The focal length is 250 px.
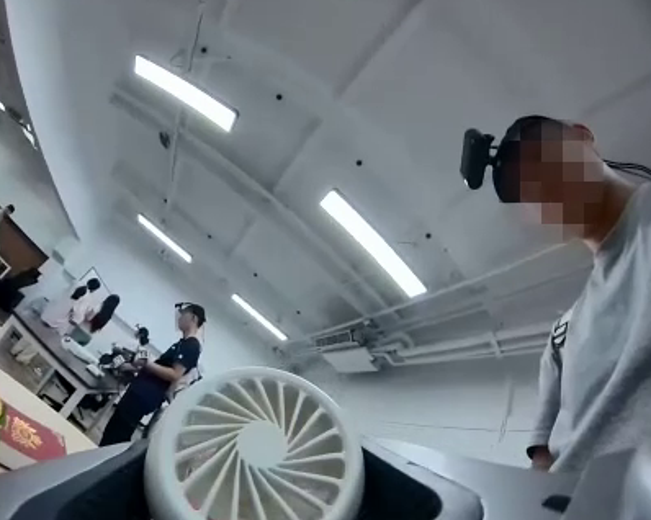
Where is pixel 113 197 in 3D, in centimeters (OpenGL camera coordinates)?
(-408.9, 154.2, -387.5)

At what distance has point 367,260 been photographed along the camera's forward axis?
10.847ft

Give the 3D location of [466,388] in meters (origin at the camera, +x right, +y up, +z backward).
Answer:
(1.611, -1.275, -2.423)

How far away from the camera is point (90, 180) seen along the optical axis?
10.101 feet

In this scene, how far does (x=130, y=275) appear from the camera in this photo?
12.683 ft

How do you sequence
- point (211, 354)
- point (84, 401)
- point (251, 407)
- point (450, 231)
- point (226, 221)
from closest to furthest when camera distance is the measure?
point (251, 407), point (84, 401), point (450, 231), point (226, 221), point (211, 354)

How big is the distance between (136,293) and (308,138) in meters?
4.063

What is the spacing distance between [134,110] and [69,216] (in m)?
2.319

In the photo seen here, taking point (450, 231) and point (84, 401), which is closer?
point (84, 401)

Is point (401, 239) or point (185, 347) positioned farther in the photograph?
point (401, 239)

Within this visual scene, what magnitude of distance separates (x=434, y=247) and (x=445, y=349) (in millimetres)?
1104

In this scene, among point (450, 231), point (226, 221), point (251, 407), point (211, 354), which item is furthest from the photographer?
point (211, 354)

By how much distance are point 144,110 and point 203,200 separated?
1.546 m

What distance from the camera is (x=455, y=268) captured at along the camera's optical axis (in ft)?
9.563

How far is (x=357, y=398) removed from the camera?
11.217 feet

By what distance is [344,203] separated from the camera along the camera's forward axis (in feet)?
6.910

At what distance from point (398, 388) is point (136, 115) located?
5.145m

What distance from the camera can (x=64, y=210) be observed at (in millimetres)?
2876

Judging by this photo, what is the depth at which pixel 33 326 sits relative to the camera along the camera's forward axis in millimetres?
873

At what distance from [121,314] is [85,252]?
5.128 feet

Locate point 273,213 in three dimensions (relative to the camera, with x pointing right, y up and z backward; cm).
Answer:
(-63.4, 60.9, -316.5)

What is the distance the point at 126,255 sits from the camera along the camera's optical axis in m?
3.960

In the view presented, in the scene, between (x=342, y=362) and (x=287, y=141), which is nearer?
(x=287, y=141)
